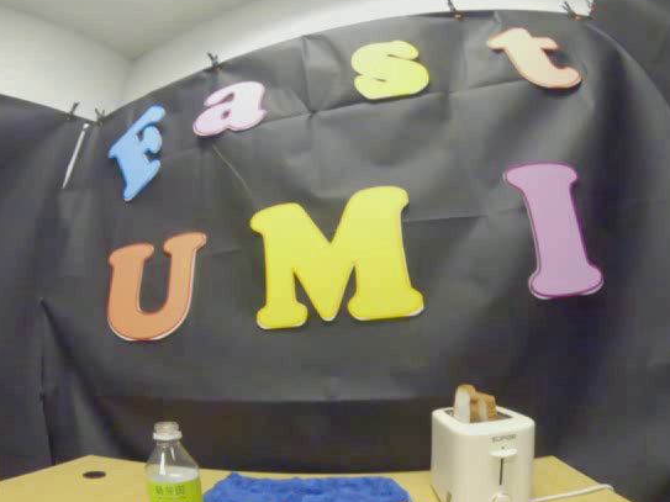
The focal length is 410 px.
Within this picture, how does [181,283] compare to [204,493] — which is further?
[181,283]

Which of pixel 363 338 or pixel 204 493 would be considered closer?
pixel 204 493

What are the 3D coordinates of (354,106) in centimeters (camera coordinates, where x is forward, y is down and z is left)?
(98.7, -43.4, -5.8)

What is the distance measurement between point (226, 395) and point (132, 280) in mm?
430

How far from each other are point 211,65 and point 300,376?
1285 mm

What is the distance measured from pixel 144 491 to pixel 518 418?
2.136 feet

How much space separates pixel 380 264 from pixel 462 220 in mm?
193

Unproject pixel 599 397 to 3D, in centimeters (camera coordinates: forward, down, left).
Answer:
(56.2, 26.2, -49.1)

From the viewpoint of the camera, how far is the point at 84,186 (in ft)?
3.91

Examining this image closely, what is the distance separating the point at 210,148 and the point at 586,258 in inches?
38.37

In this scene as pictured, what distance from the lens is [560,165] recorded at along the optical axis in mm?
721

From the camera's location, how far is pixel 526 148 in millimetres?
784

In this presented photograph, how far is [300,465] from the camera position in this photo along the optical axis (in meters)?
0.66

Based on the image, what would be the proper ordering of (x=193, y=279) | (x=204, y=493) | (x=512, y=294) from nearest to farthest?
(x=204, y=493) → (x=512, y=294) → (x=193, y=279)

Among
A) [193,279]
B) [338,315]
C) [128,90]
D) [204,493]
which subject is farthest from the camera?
[128,90]

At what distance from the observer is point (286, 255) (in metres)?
0.84

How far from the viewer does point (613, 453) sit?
510 millimetres

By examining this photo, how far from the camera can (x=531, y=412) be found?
1.978 ft

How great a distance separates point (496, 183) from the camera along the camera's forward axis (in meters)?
0.77

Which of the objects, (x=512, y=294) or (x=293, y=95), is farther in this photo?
(x=293, y=95)

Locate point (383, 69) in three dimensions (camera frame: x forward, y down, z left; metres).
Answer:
(1.032, -0.599, -0.146)

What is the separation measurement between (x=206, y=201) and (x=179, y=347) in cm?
42.2

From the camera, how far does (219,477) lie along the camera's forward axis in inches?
24.73
